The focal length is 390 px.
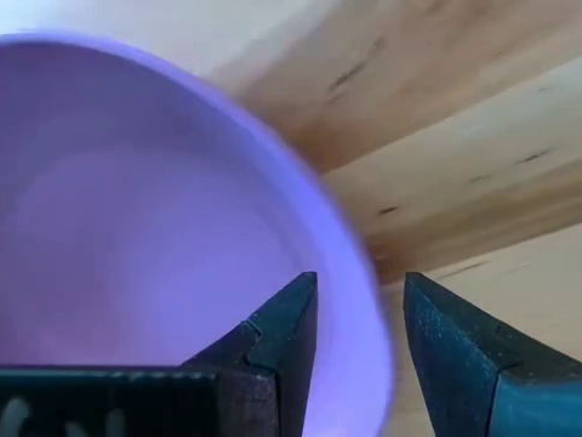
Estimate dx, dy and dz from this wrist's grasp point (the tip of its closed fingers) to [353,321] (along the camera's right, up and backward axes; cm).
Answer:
(0.0, -1.5, -2.5)

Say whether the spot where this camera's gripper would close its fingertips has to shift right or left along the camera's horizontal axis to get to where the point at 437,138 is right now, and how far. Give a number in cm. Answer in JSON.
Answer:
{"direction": "right", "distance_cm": 2.0}

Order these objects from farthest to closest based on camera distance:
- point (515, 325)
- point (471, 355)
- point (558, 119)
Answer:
point (515, 325) → point (558, 119) → point (471, 355)

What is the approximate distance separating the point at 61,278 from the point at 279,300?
13.2 centimetres

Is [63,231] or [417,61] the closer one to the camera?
[417,61]

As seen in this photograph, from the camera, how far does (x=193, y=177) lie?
0.445ft

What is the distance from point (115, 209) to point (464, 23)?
133 millimetres

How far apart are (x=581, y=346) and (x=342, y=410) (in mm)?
87

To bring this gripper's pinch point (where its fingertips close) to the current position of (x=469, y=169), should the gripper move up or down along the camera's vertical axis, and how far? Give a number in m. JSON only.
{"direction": "up", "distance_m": 0.034}

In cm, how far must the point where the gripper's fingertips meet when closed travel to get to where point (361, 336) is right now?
3.3

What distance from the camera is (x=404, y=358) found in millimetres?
145

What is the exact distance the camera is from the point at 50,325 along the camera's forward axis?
0.605ft

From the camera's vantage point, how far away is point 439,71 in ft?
0.331

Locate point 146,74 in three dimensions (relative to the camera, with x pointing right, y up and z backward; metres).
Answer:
(-0.041, 0.041, -0.116)

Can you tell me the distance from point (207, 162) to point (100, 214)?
0.187 ft

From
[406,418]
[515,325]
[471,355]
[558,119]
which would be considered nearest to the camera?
[471,355]

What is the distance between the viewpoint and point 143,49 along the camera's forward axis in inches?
5.10

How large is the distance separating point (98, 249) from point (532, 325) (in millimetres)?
165

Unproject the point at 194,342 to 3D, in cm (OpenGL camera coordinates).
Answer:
(-4.0, -5.3, -17.1)

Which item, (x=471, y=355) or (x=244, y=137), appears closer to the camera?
(x=471, y=355)

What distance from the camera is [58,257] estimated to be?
17.3 cm

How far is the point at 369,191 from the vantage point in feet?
0.401

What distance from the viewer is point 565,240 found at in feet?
0.349

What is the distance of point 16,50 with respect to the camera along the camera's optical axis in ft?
0.391

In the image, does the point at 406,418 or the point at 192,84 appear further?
the point at 406,418

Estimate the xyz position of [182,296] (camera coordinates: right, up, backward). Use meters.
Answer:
(-0.043, -0.032, -0.163)
